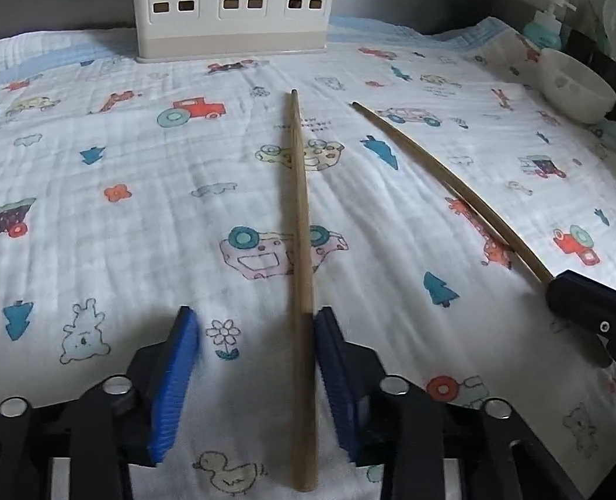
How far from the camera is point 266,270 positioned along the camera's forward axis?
0.471 ft

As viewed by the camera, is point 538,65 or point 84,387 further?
point 538,65

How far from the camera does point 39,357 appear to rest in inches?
3.97

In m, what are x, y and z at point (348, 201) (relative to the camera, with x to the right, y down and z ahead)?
(0.020, -0.024, 0.178)

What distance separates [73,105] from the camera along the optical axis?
0.209 meters

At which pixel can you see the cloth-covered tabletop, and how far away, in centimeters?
(31, 152), 17.0 centimeters

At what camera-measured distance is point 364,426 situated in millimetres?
73

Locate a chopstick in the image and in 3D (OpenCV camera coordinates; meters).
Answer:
[300,269], at (-0.003, 0.008, 0.145)

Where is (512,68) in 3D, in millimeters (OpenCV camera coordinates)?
(314, -255, 420)

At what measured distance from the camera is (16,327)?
0.105 m

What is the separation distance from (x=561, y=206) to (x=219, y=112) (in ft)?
0.831

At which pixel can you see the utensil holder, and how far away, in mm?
(233, 0), 253 mm

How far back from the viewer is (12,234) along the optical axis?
0.431 feet

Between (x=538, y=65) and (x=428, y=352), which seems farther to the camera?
(x=538, y=65)

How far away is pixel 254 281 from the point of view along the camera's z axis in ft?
0.458

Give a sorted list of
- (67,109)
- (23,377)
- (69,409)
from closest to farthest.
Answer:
(69,409) → (23,377) → (67,109)

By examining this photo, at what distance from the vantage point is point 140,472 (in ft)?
0.285

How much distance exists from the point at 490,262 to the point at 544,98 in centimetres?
37.1

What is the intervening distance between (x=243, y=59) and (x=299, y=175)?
0.562 feet

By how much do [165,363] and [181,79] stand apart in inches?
9.37
